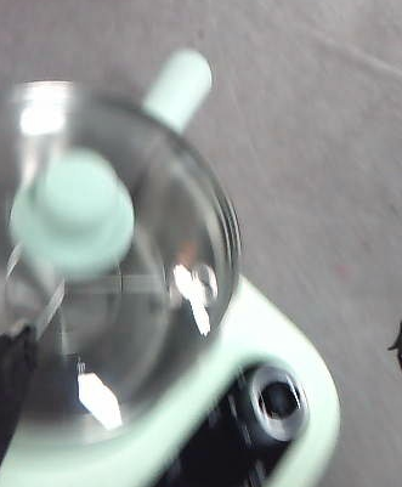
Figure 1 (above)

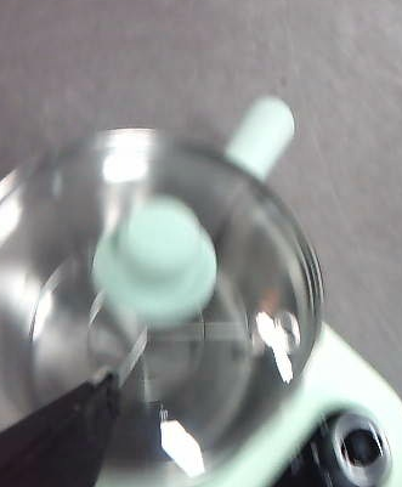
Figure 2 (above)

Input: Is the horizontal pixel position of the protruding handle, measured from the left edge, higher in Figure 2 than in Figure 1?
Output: yes
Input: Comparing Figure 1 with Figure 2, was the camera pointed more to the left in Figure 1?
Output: no
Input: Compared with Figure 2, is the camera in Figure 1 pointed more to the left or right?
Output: right
